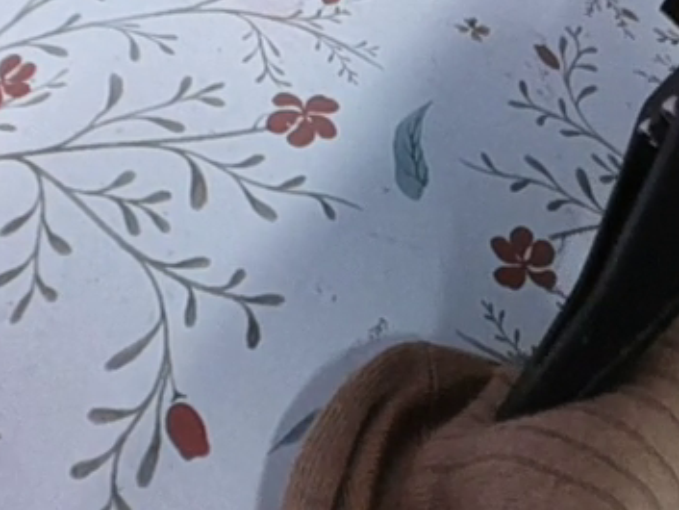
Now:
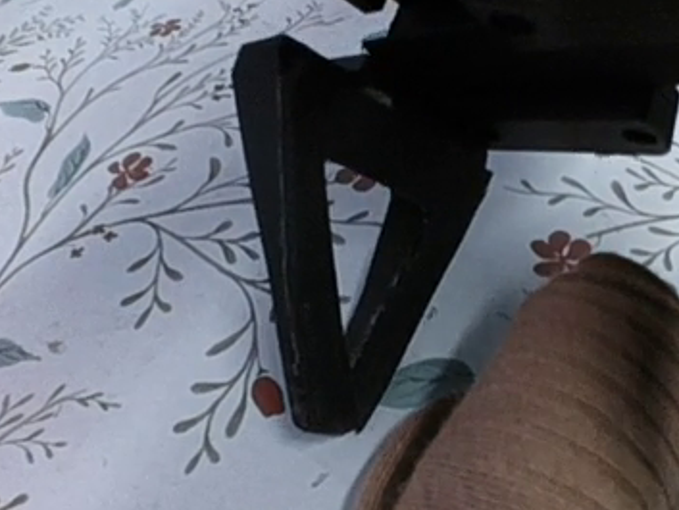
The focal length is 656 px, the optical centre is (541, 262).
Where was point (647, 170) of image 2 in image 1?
[611, 157]
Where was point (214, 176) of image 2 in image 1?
[114, 101]
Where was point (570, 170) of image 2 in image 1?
[534, 146]
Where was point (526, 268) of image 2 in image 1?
[485, 272]
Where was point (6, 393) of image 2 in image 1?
out of view
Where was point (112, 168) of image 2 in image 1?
out of view
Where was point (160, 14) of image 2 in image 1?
out of view
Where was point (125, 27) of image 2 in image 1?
out of view
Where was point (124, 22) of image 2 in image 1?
out of view
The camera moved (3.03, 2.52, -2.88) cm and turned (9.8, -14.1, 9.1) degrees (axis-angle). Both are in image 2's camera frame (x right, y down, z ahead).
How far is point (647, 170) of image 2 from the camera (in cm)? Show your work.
Match in image 1: (611, 157)
Lens distortion: small
Without the rotation = (611, 157) rotated by (-9.8, 14.1, -9.1) degrees = (770, 244)
Shift in x = 770 − 647 = 123 px
Pixels from centre = 770 − 541 = 229 px
Depth = (focal length × move right − pixels from centre × move ahead) / shift = (656 × 3.03 − 229 × (-2.88)) / 123 = (1987.68 − (-659.52)) / 123 = 2647.2 / 123 = 21.5 cm
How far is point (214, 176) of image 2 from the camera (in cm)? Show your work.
Match in image 1: (114, 101)
Lens distortion: too large to triangulate
Depth ≈ 17.3 cm
